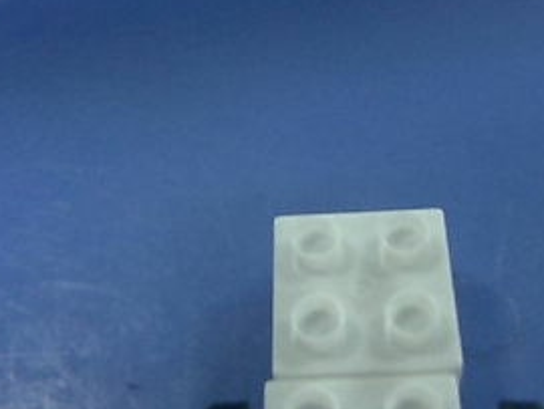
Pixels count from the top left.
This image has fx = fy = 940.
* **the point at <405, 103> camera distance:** 0.22 metres
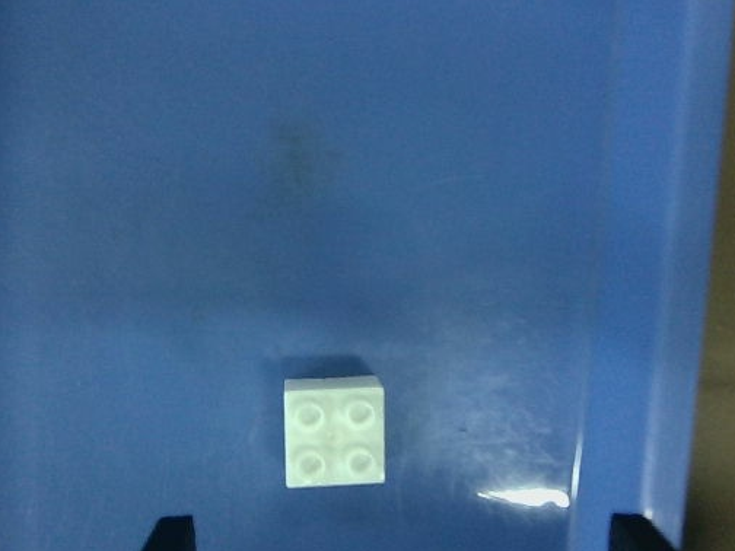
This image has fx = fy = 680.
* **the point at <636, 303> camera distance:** 0.22 metres
